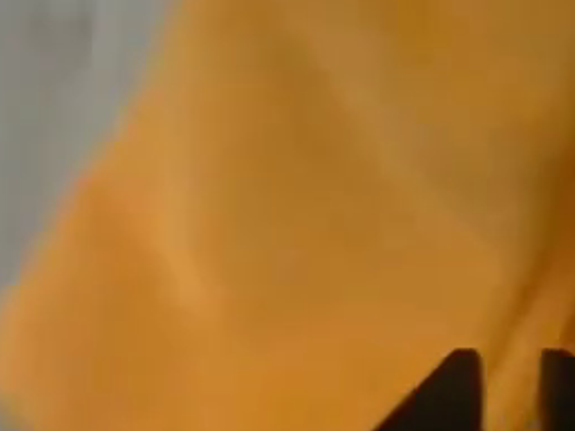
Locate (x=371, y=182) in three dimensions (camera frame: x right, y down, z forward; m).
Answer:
(0.019, -0.007, 0.162)

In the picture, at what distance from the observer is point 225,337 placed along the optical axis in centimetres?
19.0

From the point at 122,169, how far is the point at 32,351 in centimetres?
5.9

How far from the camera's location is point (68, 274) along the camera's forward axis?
22.3cm

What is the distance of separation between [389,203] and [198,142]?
0.054 m

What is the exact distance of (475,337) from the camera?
0.149 metres

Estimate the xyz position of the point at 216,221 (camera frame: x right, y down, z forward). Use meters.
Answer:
(-0.016, 0.002, 0.188)

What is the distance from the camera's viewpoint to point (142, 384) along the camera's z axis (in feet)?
0.684

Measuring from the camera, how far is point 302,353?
17.8 centimetres

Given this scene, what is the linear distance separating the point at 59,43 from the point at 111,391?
0.486 ft

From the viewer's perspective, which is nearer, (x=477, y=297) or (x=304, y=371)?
(x=477, y=297)

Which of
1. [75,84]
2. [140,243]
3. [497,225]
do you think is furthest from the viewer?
[75,84]

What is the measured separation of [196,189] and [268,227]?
22mm

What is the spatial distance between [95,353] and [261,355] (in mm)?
57

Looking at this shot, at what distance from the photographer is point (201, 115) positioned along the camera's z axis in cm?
18.6

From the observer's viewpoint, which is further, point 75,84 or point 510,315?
point 75,84

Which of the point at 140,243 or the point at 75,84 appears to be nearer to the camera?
the point at 140,243

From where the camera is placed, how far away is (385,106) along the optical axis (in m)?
0.154

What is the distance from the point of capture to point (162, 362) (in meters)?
0.205

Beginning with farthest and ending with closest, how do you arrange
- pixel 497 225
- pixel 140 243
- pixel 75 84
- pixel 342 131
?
pixel 75 84 → pixel 140 243 → pixel 342 131 → pixel 497 225

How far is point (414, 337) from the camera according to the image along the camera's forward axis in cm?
15.9

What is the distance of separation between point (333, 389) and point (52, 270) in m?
0.096

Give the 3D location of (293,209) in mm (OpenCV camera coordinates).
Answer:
(2, -1, 176)
